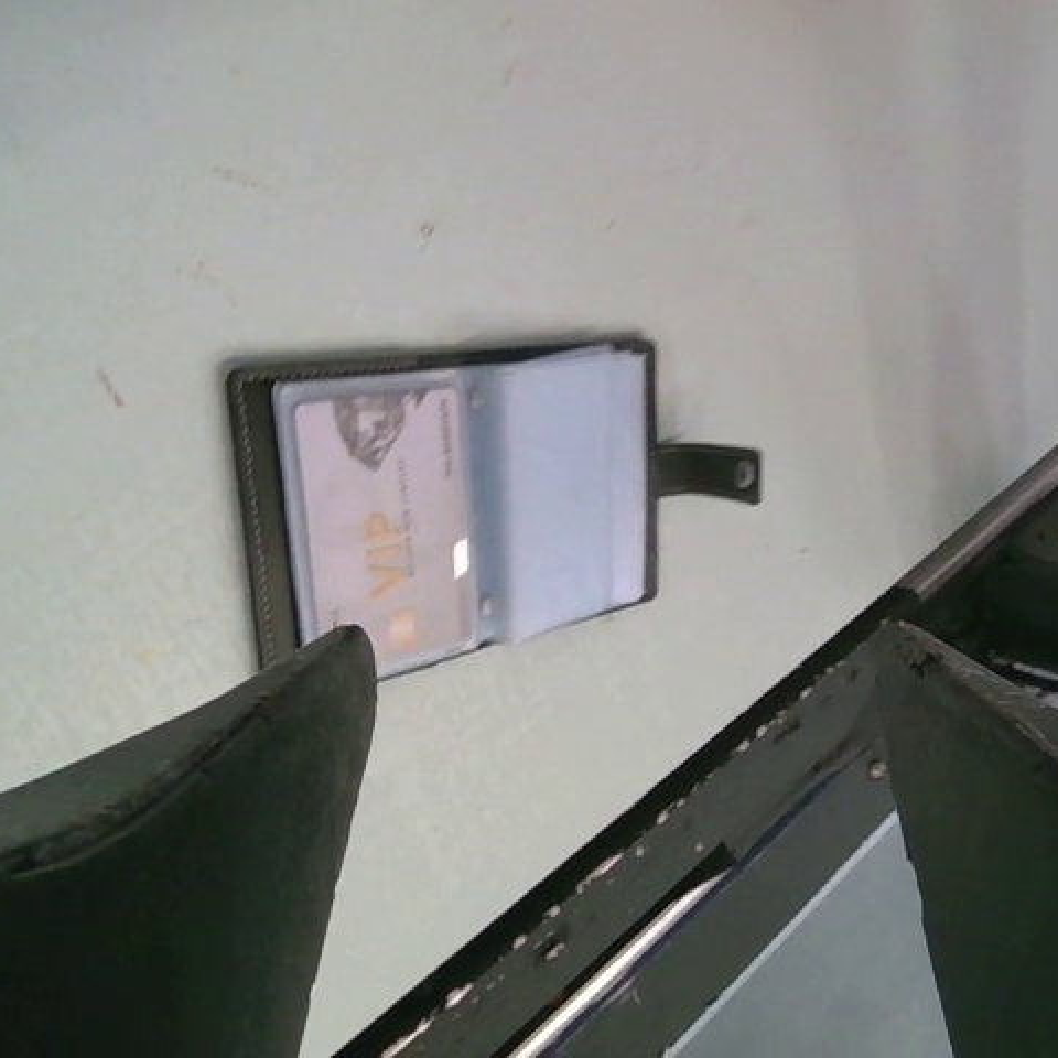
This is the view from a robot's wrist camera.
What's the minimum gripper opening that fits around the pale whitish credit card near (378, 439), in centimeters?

The pale whitish credit card near (378, 439) is roughly 5.3 cm across.

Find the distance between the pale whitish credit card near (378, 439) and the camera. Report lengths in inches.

The estimated depth of the pale whitish credit card near (378, 439) from the camera is 11.4 in.

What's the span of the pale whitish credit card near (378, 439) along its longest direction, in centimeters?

The span of the pale whitish credit card near (378, 439) along its longest direction is 8.9 cm.

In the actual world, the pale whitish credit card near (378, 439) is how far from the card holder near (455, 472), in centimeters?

The distance separating the pale whitish credit card near (378, 439) and the card holder near (455, 472) is roughly 2.9 cm.

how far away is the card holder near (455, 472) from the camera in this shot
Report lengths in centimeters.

Measured from the camera, the card holder near (455, 472) is 30.8 cm away.

